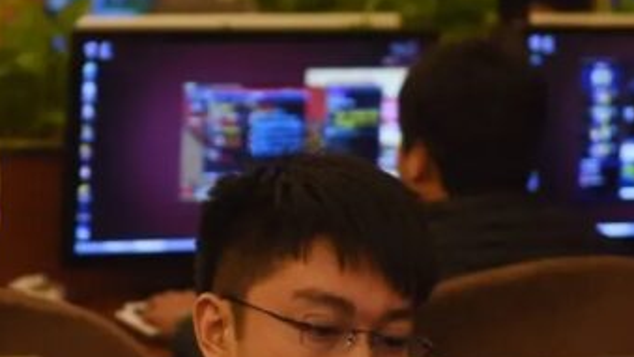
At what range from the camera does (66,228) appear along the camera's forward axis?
7.80m

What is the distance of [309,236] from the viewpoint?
3.27m

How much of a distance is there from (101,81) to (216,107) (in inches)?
10.0

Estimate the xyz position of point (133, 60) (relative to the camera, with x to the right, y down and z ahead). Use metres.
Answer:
(-0.33, -0.21, 7.73)

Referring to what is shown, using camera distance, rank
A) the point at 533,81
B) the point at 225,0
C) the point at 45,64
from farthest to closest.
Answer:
the point at 225,0, the point at 45,64, the point at 533,81

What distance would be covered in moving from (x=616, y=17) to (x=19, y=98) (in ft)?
4.09

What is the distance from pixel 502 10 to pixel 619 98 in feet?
4.60

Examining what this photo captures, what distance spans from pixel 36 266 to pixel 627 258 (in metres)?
2.50

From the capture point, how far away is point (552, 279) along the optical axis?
5.57 metres

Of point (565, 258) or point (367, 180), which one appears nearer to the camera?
point (367, 180)

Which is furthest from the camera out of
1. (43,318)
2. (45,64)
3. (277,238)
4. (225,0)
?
(225,0)

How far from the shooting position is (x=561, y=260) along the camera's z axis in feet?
18.4

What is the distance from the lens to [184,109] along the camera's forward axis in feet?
25.6

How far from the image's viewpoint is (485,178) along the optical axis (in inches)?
263

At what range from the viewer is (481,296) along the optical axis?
5.43 m

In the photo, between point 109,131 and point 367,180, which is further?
point 109,131

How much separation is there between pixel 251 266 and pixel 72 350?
1817mm

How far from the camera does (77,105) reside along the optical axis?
7.68 metres

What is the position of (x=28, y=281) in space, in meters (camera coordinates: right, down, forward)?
(-0.54, 0.19, 7.94)

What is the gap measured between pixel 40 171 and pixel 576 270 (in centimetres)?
255

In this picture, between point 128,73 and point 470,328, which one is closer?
point 470,328

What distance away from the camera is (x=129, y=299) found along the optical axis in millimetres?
8123

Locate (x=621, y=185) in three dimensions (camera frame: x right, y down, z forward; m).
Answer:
(0.61, 0.02, 8.55)
